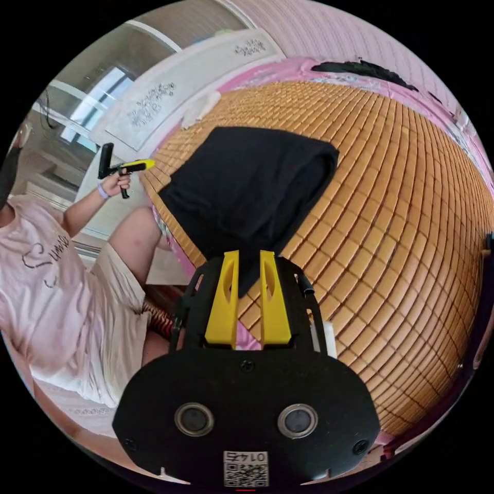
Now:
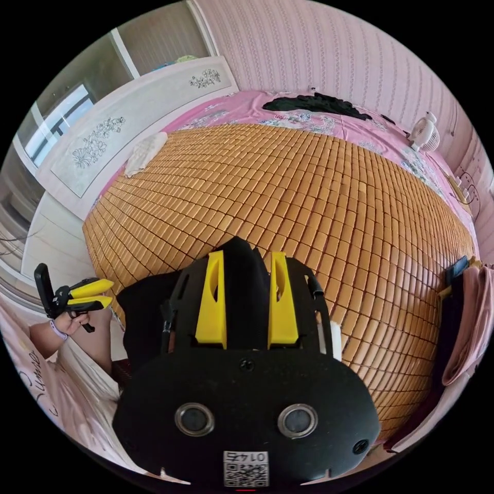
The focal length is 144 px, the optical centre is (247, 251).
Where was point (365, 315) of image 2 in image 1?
[411, 227]
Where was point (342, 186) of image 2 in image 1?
[386, 125]
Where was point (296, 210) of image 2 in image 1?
[341, 134]
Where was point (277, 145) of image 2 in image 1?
[325, 94]
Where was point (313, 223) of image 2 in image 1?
[357, 144]
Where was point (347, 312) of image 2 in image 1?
[392, 217]
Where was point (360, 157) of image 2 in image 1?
[404, 112]
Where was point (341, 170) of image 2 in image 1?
[385, 115]
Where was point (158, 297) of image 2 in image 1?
[210, 197]
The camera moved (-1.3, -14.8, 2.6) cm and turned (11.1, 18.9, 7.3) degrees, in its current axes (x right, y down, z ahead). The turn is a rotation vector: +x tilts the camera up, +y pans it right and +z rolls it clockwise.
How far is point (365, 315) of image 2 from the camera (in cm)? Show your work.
In image 1: (411, 227)
Lens distortion: too large to triangulate
Estimated depth ≈ 19.3 cm
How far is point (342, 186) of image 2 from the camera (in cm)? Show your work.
In image 1: (386, 125)
Lens distortion: too large to triangulate
Estimated depth ≈ 31.1 cm
